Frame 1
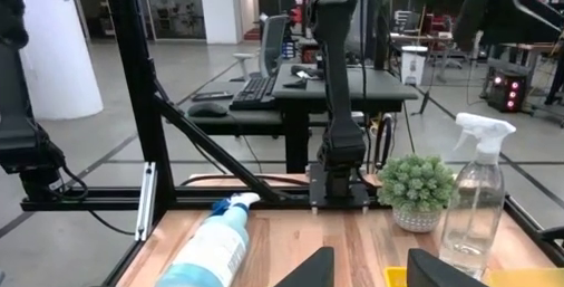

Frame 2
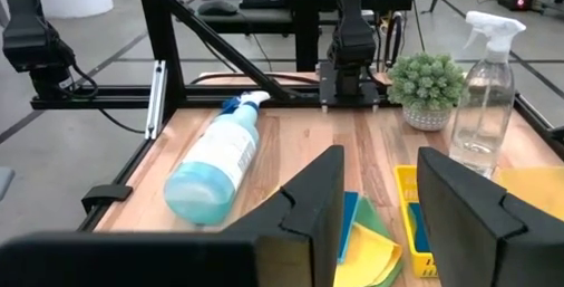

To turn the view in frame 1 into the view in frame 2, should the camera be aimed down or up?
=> Down
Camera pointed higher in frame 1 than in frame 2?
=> Yes
